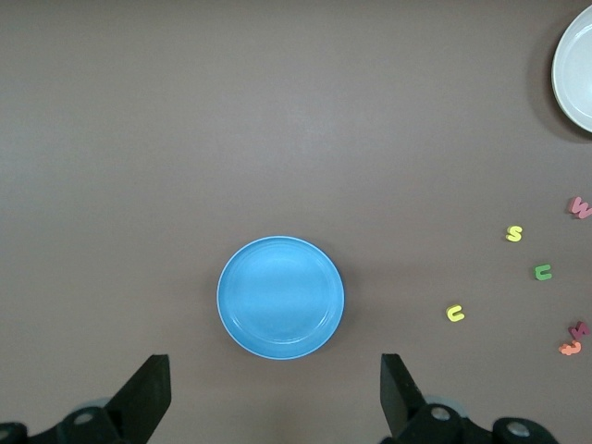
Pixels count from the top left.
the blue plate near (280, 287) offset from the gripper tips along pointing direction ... 40.4 cm
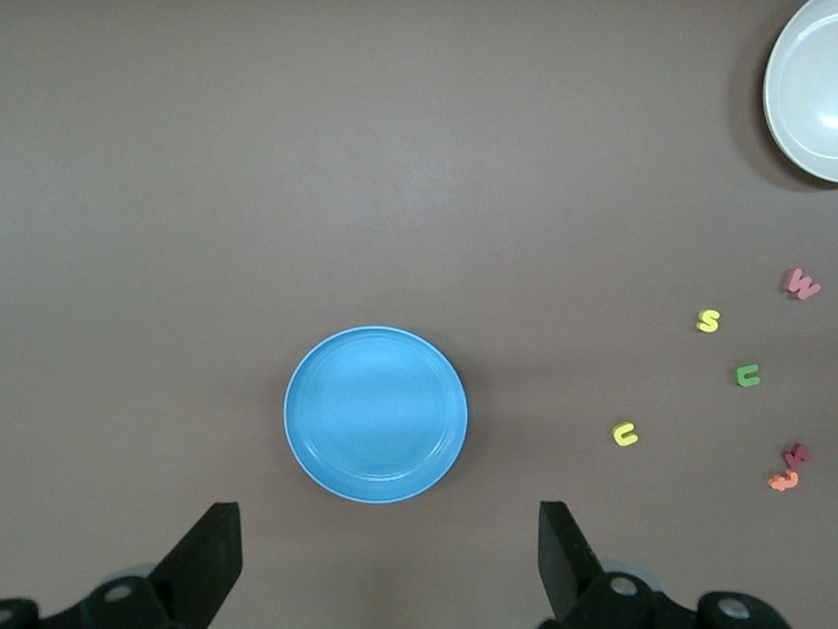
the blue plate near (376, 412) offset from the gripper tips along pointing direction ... 39.6 cm
